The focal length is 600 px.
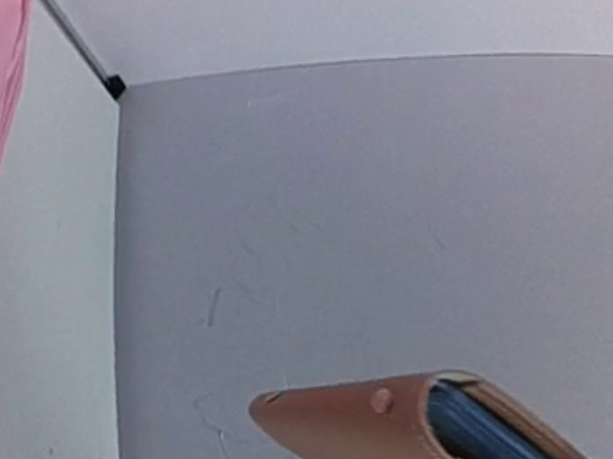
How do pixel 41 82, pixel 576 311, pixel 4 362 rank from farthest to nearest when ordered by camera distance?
1. pixel 576 311
2. pixel 41 82
3. pixel 4 362

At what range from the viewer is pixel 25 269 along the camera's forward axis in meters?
0.46

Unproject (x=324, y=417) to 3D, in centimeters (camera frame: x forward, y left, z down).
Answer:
(18.2, -0.5, 5.9)

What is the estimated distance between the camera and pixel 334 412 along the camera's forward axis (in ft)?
0.58

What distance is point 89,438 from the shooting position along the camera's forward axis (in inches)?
21.00

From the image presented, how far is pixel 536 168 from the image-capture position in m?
0.69

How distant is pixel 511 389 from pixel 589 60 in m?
0.45

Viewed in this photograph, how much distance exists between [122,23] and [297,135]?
24.7cm

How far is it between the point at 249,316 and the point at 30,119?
1.050ft

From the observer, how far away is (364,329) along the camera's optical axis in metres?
0.65

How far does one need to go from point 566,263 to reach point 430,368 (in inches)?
7.97

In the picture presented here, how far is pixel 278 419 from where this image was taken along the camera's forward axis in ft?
0.68

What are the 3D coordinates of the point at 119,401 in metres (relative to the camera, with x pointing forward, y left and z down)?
(0.650, 0.217, 0.195)

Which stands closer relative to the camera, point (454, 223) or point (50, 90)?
point (50, 90)

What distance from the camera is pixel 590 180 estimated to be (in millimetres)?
680

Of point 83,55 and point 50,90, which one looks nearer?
point 50,90

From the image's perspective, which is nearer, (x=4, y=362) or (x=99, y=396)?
(x=4, y=362)

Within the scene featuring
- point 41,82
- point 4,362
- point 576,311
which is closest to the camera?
point 4,362

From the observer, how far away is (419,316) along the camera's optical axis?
0.65 m

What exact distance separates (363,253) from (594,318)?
28.0cm

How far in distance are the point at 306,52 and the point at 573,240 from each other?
394 millimetres

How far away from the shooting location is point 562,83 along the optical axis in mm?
721

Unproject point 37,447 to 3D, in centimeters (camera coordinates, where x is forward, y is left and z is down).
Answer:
(43.4, 22.0, 17.3)
